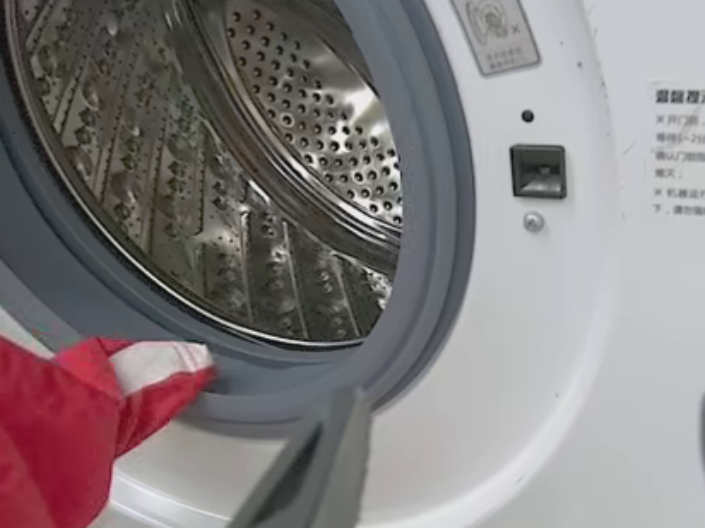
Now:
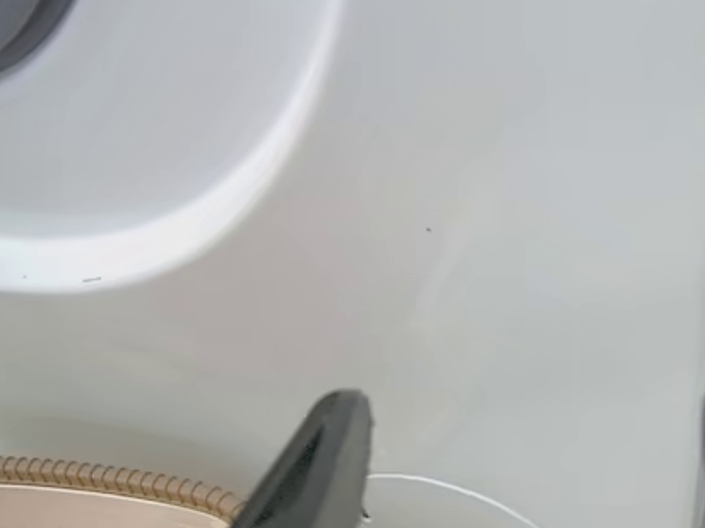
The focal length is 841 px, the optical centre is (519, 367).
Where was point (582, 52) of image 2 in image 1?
[685, 456]
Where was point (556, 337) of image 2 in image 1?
out of view
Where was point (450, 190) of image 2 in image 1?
[603, 516]
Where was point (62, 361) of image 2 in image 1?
out of view
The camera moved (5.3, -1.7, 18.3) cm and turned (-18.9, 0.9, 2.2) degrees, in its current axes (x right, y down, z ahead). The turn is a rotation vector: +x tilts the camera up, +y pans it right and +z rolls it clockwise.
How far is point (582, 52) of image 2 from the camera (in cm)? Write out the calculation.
In image 1: (685, 456)
Lens distortion: small
Corrected for the turn = (685, 456) rotated by (18.9, -0.9, -2.2) degrees = (672, 169)
Shift in y = 169 - 52 = 117 px
Pixels from centre = 169 - 367 = -198 px
Depth = (focal length * move down - pixels from centre * move ahead) / shift = (841 * (-1.7) - (-198) * 18.3) / 117 = (-1429.7 - (-3623.4)) / 117 = 2193.7 / 117 = 18.7 cm
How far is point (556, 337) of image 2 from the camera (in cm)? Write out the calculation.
In image 1: out of view, so can't triangulate
Depth by eye ≈ 26.8 cm
